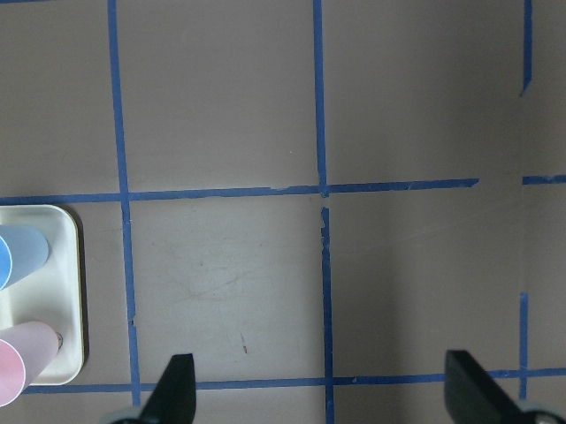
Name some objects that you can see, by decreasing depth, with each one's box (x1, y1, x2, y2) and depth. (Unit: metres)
white tray: [0, 205, 84, 385]; 0.499 m
blue plastic cup: [0, 225, 49, 290]; 0.442 m
pink plastic cup: [0, 322, 59, 407]; 0.437 m

